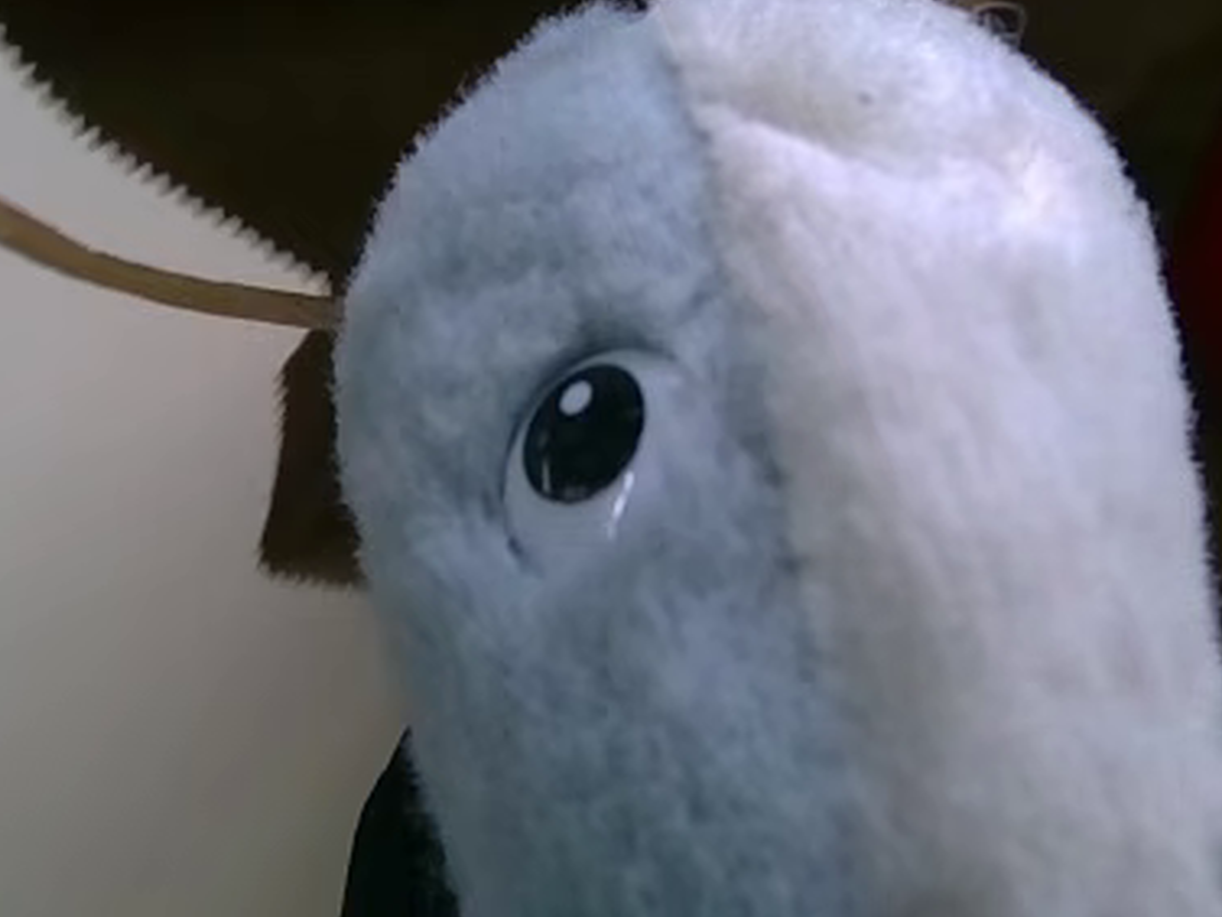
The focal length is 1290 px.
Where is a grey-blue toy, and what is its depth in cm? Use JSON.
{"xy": [836, 586], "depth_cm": 5.4}
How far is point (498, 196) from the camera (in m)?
0.065
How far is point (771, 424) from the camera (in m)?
0.056
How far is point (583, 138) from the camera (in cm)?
6.3
